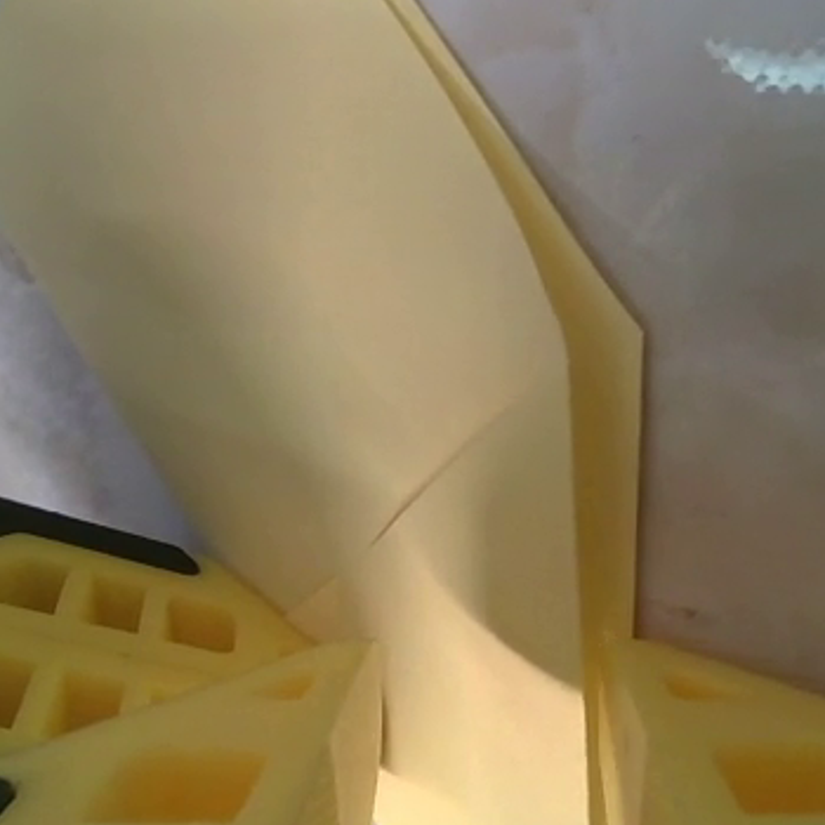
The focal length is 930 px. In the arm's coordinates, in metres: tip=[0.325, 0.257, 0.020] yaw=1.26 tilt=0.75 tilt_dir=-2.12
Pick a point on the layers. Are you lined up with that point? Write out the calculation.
Layers: at (276, 279)
Going straight down, the gripper lands at: (546, 644)
Error right in the image: about -0.042 m
Error up in the image: about 0.034 m
Image right, in the arm's axes = (cos(yaw), sin(yaw)) = (cos(1.26), sin(1.26)) = (0.306, 0.952)
Image up, in the arm's axes = (-sin(yaw), cos(yaw)) = (-0.952, 0.306)
Move = error right * image right + error up * image up = -0.042 * (0.306, 0.952) + 0.034 * (-0.952, 0.306) = (-0.045, -0.030) m
New position = tip + move = (0.325, 0.257) + (-0.045, -0.030) = (0.280, 0.227) m
Length of the move = sqrt((-0.045)^2 + (-0.030)^2) = 0.054 m
Lined up (within 0.02 m)? 0.054 >= 0.02, so no
